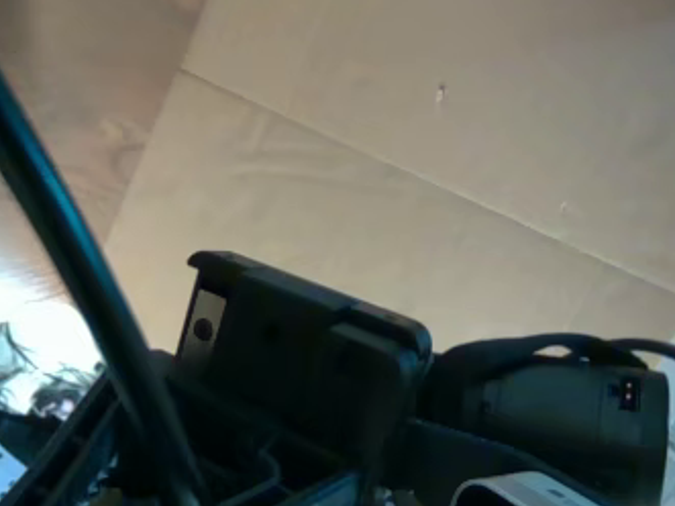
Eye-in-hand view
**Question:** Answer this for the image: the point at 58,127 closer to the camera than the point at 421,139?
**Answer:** yes

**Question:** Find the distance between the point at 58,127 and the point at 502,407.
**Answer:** 66.5 centimeters

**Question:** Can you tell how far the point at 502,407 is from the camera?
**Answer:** 21.1 centimeters

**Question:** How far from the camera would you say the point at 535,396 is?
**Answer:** 21.3 centimeters

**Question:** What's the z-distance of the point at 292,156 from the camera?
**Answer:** 95.7 centimeters

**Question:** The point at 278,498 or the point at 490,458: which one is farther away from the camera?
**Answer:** the point at 490,458

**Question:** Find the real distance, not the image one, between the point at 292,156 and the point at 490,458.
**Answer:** 82.7 centimeters

